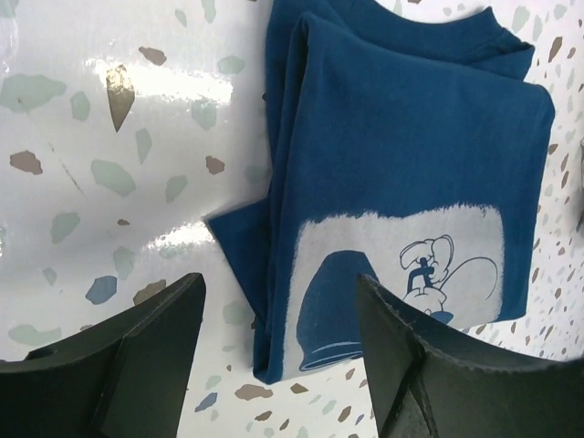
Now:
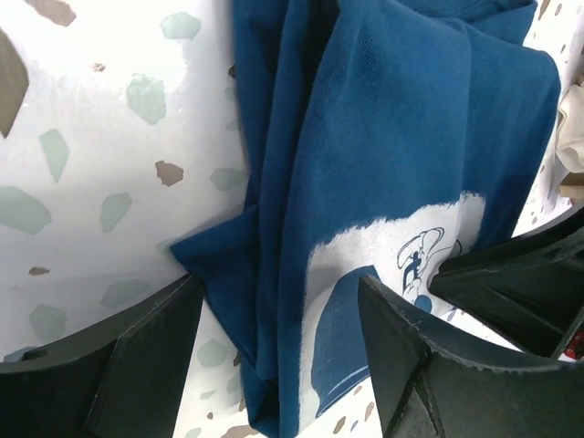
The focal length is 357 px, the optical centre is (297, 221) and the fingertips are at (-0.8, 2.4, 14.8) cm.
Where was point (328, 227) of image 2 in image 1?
[318, 209]
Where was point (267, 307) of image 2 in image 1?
[272, 274]
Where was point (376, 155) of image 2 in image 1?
[356, 155]
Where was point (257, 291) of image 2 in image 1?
[271, 261]
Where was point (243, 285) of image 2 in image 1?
[261, 257]
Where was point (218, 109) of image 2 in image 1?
[252, 122]
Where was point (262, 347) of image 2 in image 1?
[269, 308]
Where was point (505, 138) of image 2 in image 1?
[506, 154]
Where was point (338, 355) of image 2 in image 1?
[326, 322]
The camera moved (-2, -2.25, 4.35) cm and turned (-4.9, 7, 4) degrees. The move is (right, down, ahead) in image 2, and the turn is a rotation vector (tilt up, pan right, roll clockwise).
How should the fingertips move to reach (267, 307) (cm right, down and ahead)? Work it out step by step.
Same point in image 1: (272, 274)
Lens distortion: small
Without the rotation = (272, 274) rotated by (4.9, -7, -4) degrees = (231, 247)
Disparity in y = 247 − 307 = -60 px
Pixels from centre = 247 − 221 = 26 px
Depth = (focal length × move down − pixels from centre × move ahead) / disparity = (357 × (-2.25) − 26 × 4.35) / (-60) = (-803.25 − 113.1) / (-60) = -916.35 / (-60) = 15.3 cm
Right of the camera = (x − centre x) × depth / focal length = (267 − 297) × 15.3 / 357 = -1.3 cm
Down from the camera = (y − centre y) × depth / focal length = (307 − 221) × 15.3 / 357 = 3.7 cm
Offset = (right, down, depth) − fingertips = (-1.3, 3.7, 15.3) − (-0.8, 2.4, 14.8) = (-0.5, 1.3, 0.5) cm
Between the fingers? maybe
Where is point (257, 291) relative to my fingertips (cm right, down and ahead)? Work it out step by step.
Same point in image 1: (271, 261)
Lens distortion: small
Without the rotation = (271, 261) rotated by (4.9, -7, -4) degrees = (229, 234)
Disparity in y = 234 − 291 = -57 px
Pixels from centre = 234 − 221 = 13 px
Depth = (focal length × move down − pixels from centre × move ahead) / disparity = (357 × (-2.25) − 13 × 4.35) / (-57) = (-803.25 − 56.55) / (-57) = -859.8 / (-57) = 15.1 cm
Right of the camera = (x − centre x) × depth / focal length = (257 − 297) × 15.1 / 357 = -1.7 cm
Down from the camera = (y − centre y) × depth / focal length = (291 − 221) × 15.1 / 357 = 3.0 cm
Offset = (right, down, depth) − fingertips = (-1.7, 3.0, 15.1) − (-0.8, 2.4, 14.8) = (-0.9, 0.6, 0.3) cm
Between the fingers? yes
